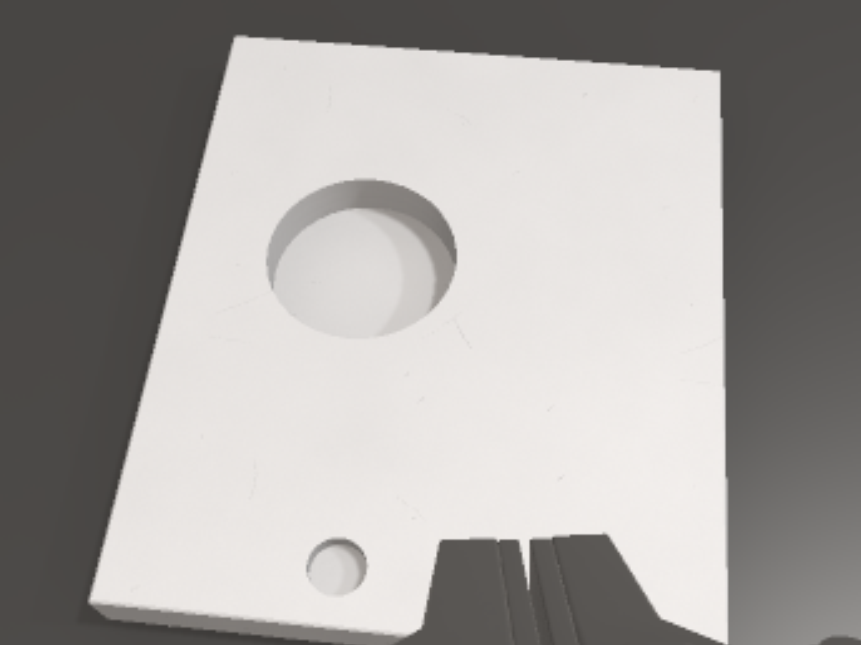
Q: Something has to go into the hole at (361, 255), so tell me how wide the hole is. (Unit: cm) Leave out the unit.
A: 4.3
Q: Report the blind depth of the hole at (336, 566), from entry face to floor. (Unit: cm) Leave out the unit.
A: 0.4
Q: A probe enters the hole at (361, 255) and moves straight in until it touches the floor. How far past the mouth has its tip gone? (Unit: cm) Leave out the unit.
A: 1.1
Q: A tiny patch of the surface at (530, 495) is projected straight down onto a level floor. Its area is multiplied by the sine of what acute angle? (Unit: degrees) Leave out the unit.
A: 90
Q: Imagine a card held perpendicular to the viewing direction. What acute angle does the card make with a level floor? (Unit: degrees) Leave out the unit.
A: 31
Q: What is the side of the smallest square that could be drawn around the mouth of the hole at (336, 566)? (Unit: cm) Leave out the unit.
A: 1.2
